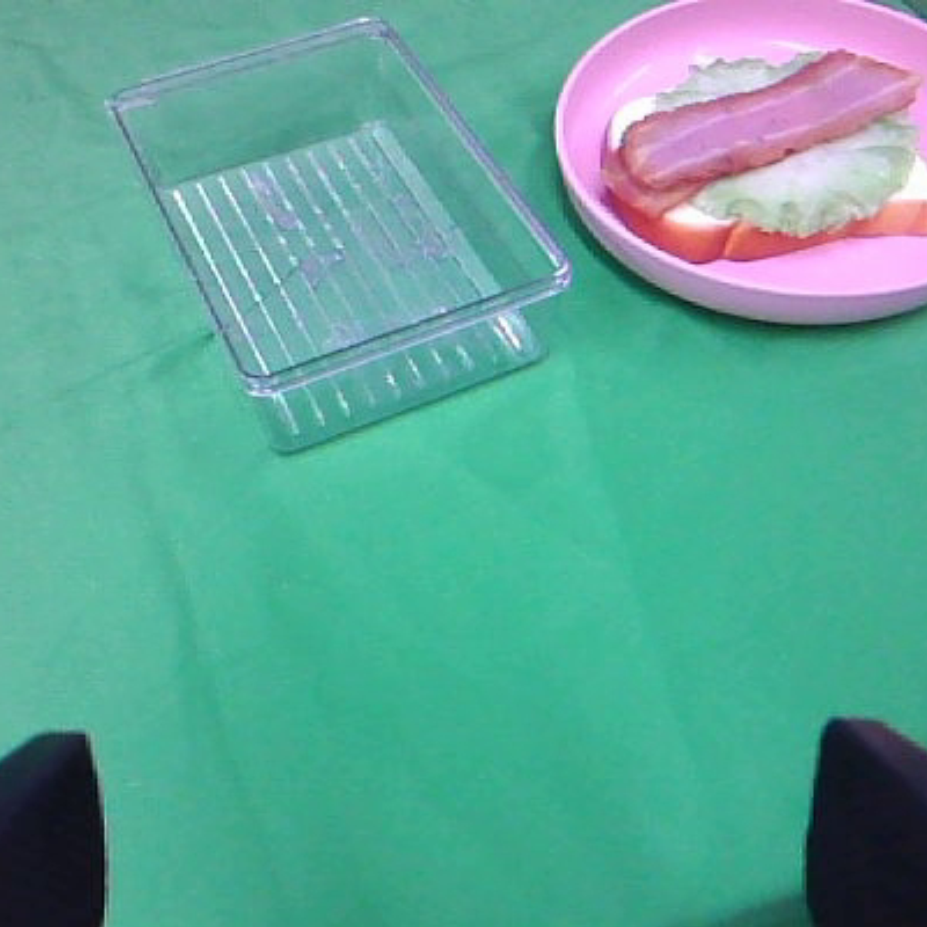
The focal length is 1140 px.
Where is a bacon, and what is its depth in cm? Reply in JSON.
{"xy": [684, 149], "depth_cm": 49.3}
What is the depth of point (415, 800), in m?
0.366
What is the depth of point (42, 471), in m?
0.444
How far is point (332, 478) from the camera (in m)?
0.440
